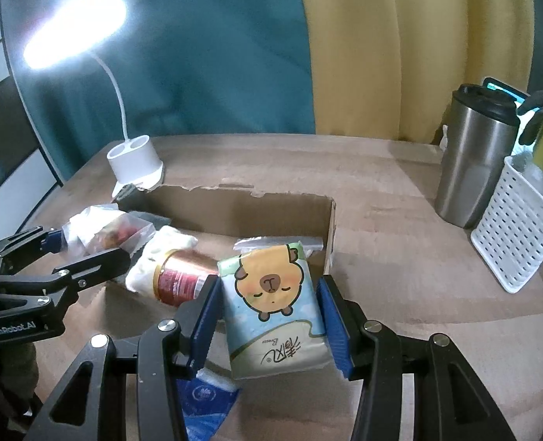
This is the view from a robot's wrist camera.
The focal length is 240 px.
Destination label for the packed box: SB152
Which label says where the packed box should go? The packed box should go to SB152.
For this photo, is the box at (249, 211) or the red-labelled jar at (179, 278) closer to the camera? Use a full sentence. For the box at (249, 211) versus the red-labelled jar at (179, 278), closer to the camera is the red-labelled jar.
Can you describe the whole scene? A light wooden table holds an open cardboard box with several packaged items in it, a white lamp that is switched on, and a steel tumbler beside a white basket. Black robotic grippers reach in from the left and the bottom, and the one at the bottom has a pouch with a cartoon animal on it. Behind the table hang teal and yellow curtains.
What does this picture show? Black robot grippers are at work over a wooden table, with one holding a pouch with a cartoon animal on it in front of an open cardboard box of items.
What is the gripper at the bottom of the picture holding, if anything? It is holding a light blue and white pouch with a brown cartoon animal on it.
